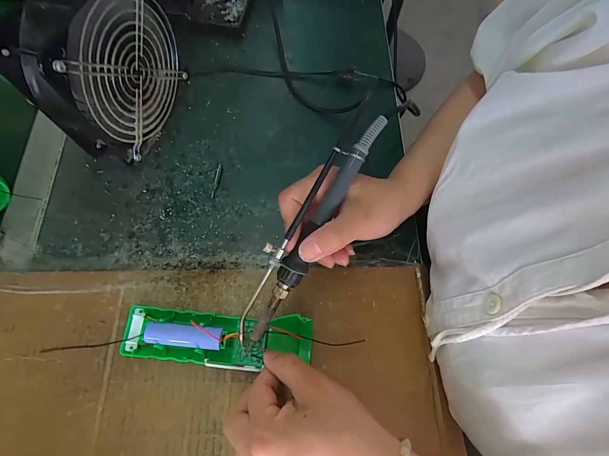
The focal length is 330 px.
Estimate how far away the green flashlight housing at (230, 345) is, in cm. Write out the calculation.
Edge pixels: (124, 332), (313, 343)
Physical span across the line of sight ≈ 15.9 cm
Apparent span = √((313 − 124)² + (343 − 332)²) = 189 px
Distance = focal length × physical span / apparent span = 330 × 15.9 / 189 = 27.8 cm
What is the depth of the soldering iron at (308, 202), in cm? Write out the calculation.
Edge pixels: (369, 91), (238, 344)
Physical span across the line of sight ≈ 21.6 cm
Apparent span = √((369 − 238)² + (344 − 91)²) = 285 px
Distance = focal length × physical span / apparent span = 330 × 21.6 / 285 = 25.0 cm
